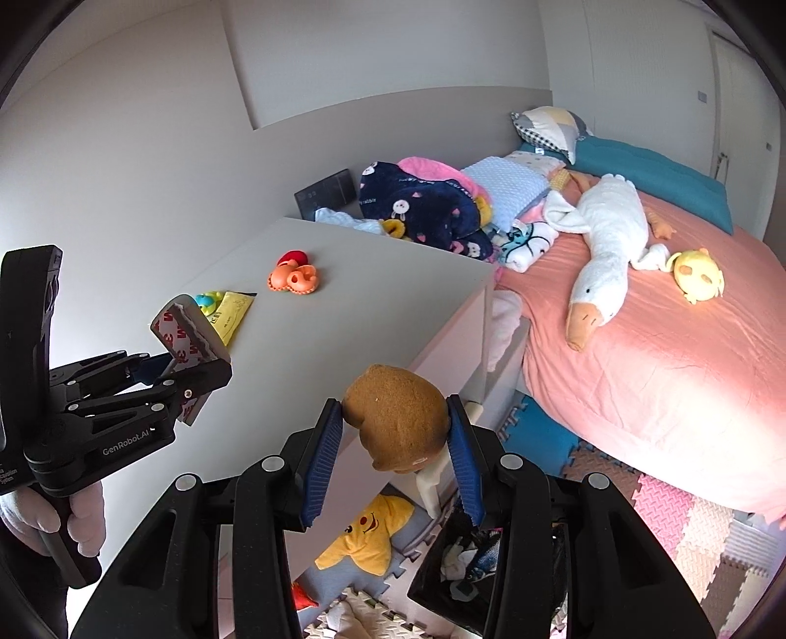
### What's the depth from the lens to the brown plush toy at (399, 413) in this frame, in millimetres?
99

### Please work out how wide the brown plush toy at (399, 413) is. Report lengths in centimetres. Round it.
3

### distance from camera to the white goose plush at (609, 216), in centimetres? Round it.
69

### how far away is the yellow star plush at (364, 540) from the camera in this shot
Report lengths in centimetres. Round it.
69

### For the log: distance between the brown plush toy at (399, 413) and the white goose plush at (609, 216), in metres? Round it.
0.95

